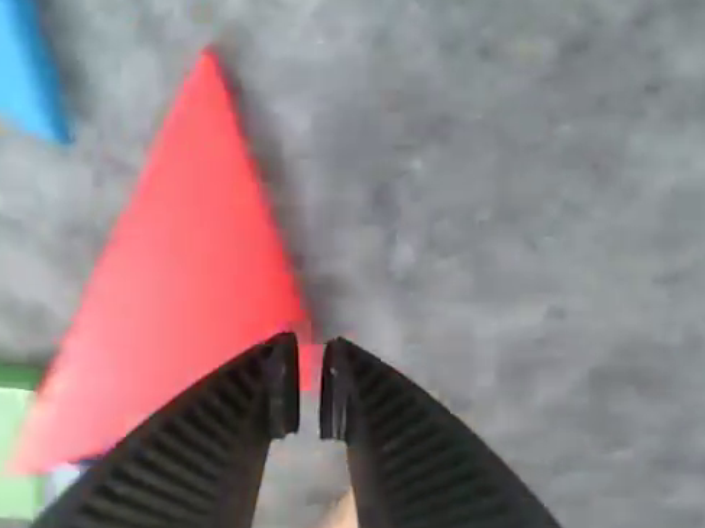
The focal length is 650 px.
The distance between the lens and point column 112, row 525 is eight centimetres.
The vector from point column 455, row 511 to point column 193, row 301 has a length of seven centimetres.
The depth of point column 113, row 113 is thirteen centimetres.
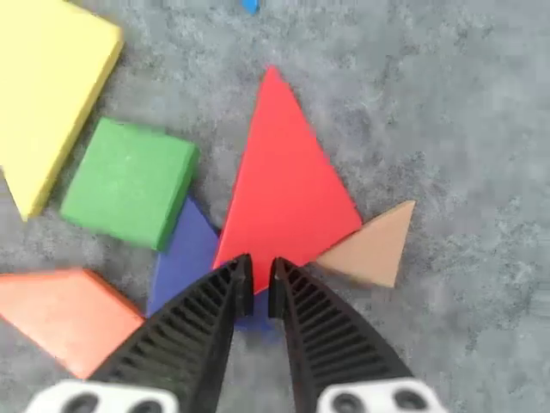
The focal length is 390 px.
The distance between the lens and point column 276, row 86 is fifteen centimetres.
The vector from point column 131, row 158 to point column 276, row 86 has a length of six centimetres.
The depth of point column 204, row 248 is fourteen centimetres.
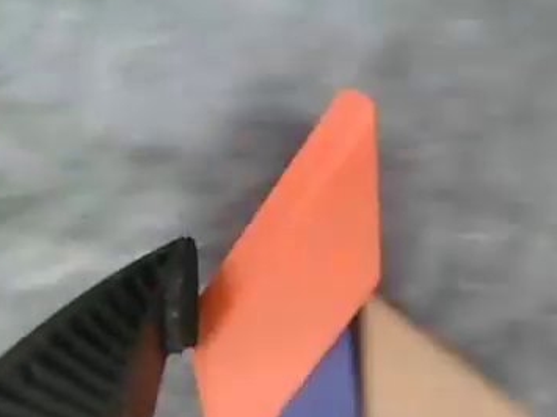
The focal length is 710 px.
The distance between the lens and point column 209, row 113 is twelve centimetres.
The vector from point column 369, row 345 to point column 209, row 113 has a length of five centimetres.
The depth of point column 152, row 271 is twelve centimetres.
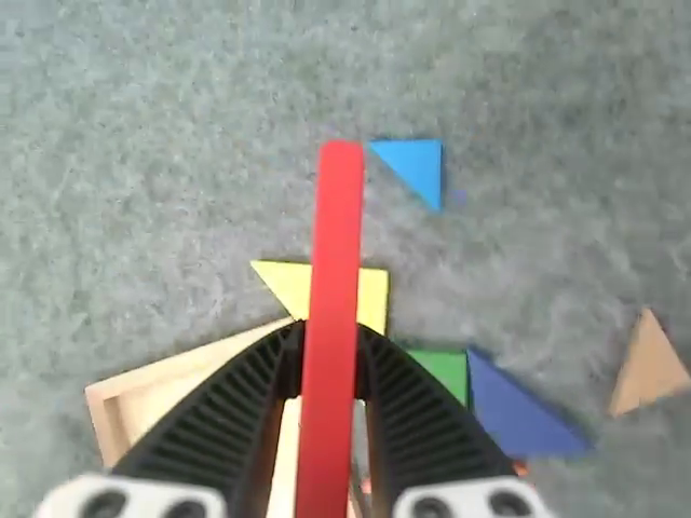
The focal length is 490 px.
The distance between the lens and point column 488, row 131 is twenty-three centimetres.
The vector from point column 203, row 442 to point column 312, row 453 has a length of two centimetres.
The depth of point column 312, row 453 is ten centimetres.
